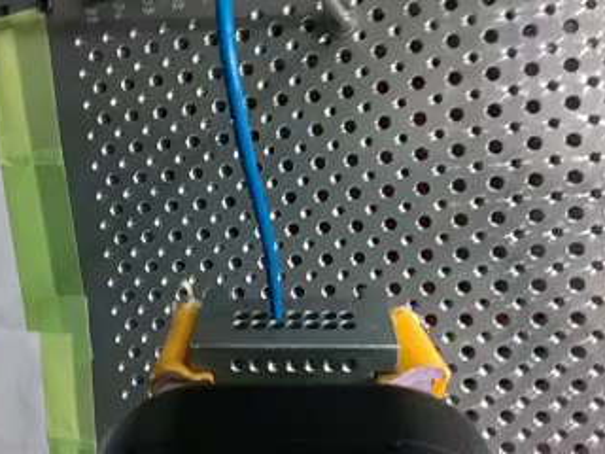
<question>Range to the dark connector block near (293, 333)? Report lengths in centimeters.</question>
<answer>11.2</answer>
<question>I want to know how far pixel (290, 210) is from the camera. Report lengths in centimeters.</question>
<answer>35.5</answer>
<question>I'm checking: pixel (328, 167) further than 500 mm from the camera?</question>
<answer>no</answer>
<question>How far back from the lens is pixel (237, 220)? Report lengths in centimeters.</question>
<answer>36.3</answer>
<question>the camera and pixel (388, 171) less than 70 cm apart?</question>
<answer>yes</answer>
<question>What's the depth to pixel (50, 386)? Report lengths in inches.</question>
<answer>16.2</answer>
